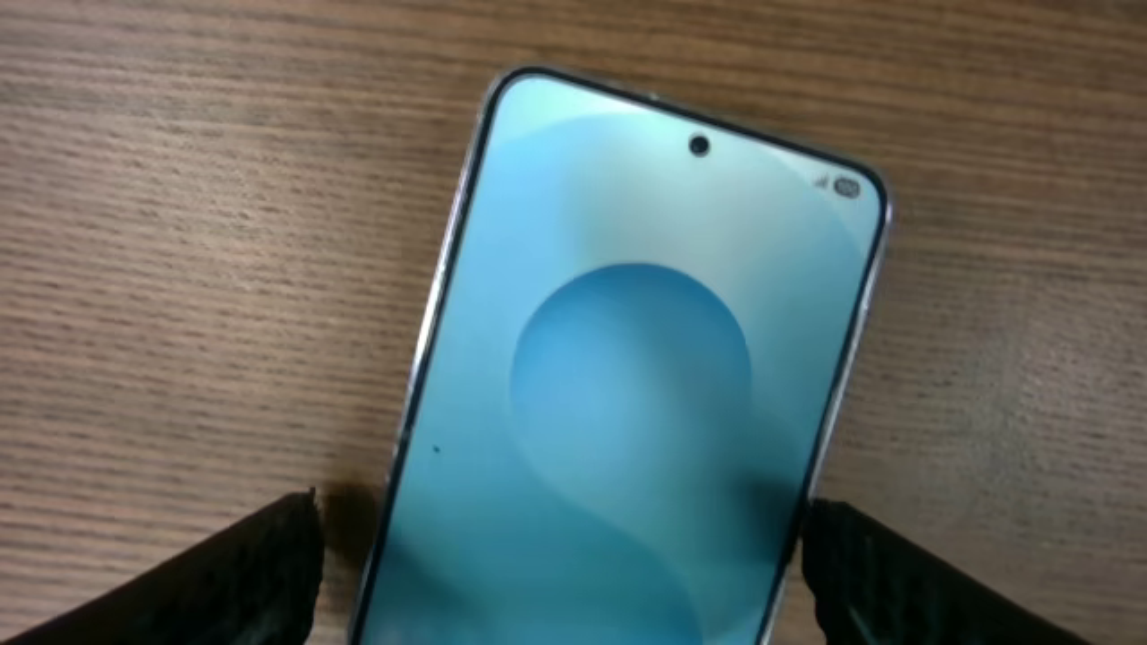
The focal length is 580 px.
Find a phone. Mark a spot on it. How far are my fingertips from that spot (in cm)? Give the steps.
Where the fingertips would meet: at (569, 529), depth: about 9.5 cm
Phone: at (664, 248), depth: about 9.7 cm
Ahead = object depth - fingertip depth = 9.7 - 9.5 = 0.2 cm
Right of the fingertips: about 1.6 cm
Down from the fingertips: about -4.6 cm
Straight-line distance = sqrt(ahead^2 + right^2 + down^2) = sqrt(0.2^2 + 1.6^2 + (-4.6)^2) = 4.9 cm
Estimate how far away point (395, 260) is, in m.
0.101
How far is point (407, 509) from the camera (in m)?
0.096
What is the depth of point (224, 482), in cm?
10.0
